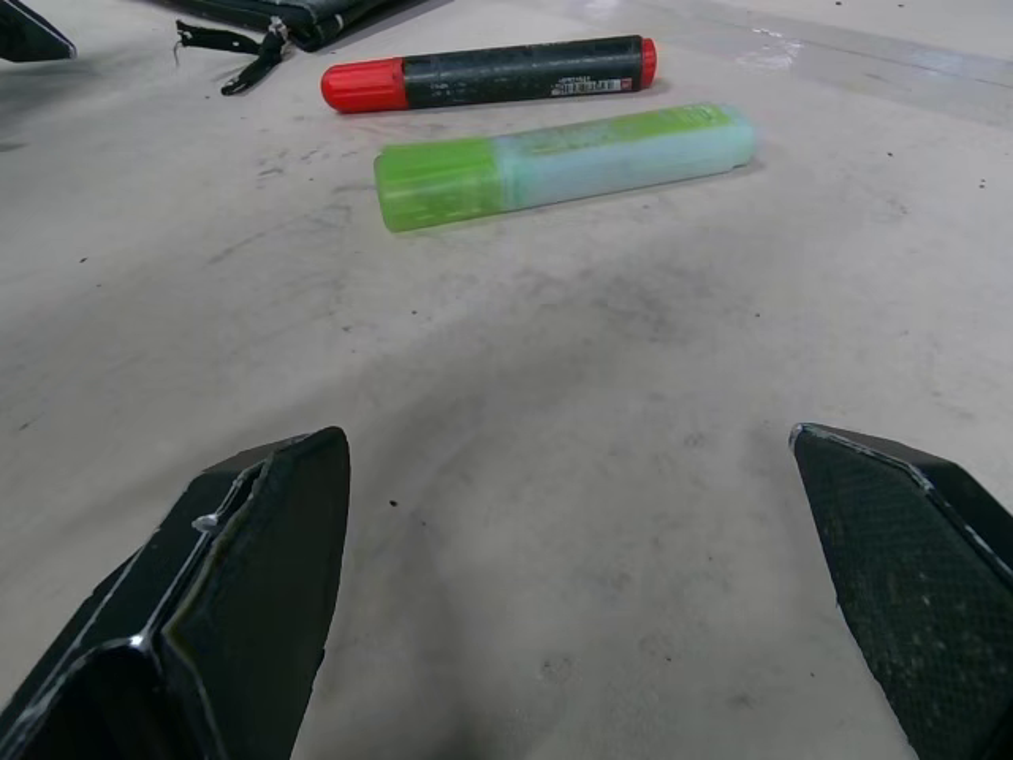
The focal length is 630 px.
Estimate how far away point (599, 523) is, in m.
0.11
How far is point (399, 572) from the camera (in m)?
0.10
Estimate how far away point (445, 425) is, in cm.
12.2
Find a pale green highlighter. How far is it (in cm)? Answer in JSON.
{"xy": [451, 181], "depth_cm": 16.8}
